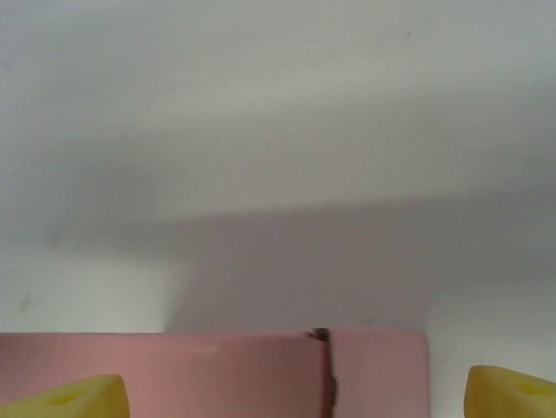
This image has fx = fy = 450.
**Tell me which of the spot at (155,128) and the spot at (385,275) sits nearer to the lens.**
spot at (385,275)

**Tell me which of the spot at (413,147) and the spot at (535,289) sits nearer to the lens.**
spot at (535,289)

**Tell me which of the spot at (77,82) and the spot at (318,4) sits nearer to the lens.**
spot at (318,4)

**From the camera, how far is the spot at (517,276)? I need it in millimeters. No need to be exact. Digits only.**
177

